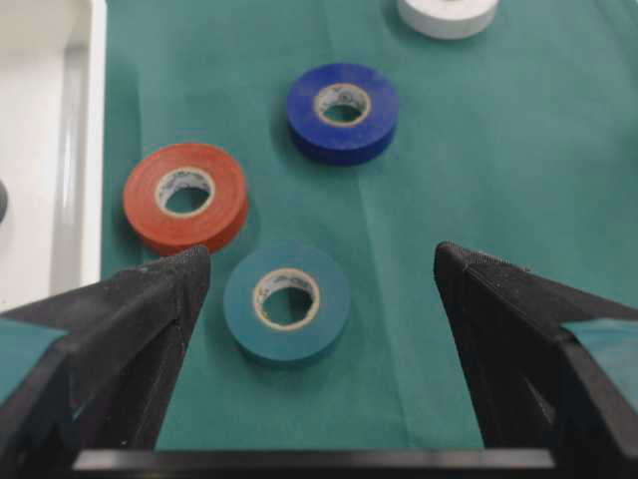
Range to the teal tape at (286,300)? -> 37.0 cm
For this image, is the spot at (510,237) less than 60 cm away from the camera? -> yes
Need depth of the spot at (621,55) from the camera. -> 46.6 cm
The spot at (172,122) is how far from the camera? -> 44.0 cm
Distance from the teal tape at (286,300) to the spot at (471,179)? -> 14.7 cm
